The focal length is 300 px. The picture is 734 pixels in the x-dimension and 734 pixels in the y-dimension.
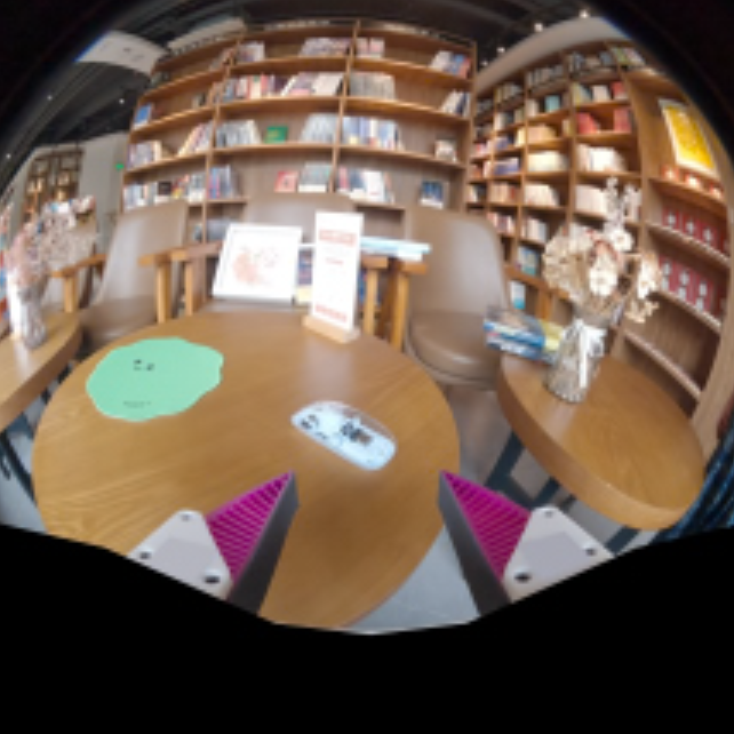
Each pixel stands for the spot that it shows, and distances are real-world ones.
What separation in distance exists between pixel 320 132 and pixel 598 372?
1.974 m

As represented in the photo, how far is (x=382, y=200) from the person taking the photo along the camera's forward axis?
1.751 metres

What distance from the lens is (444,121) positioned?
60.79 inches

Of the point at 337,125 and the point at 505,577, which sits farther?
the point at 337,125

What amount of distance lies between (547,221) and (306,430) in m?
3.080

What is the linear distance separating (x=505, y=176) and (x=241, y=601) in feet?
12.250

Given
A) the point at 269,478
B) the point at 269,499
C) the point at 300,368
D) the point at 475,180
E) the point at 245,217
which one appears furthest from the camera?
the point at 475,180

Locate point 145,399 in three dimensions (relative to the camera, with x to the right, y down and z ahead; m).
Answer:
(-0.286, 0.043, 0.307)

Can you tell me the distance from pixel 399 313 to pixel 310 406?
58.1 centimetres

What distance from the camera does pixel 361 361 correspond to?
1.532 ft

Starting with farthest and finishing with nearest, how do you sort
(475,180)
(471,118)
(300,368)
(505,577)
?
(475,180)
(471,118)
(300,368)
(505,577)

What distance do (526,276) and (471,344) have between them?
558mm

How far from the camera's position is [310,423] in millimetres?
311

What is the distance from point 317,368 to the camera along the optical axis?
1.424 ft

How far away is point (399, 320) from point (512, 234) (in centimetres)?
268.9

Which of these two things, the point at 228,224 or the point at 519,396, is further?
the point at 228,224

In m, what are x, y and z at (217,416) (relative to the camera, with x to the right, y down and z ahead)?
(-0.170, 0.057, 0.311)

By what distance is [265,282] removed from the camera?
0.985 meters

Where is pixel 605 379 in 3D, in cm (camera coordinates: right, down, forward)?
(55.1, 3.0, 52.9)

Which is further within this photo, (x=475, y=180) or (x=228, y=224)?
(x=475, y=180)

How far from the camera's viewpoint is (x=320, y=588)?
16.7 centimetres

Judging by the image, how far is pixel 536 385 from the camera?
465 mm

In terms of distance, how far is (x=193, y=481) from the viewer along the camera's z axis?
0.746 ft
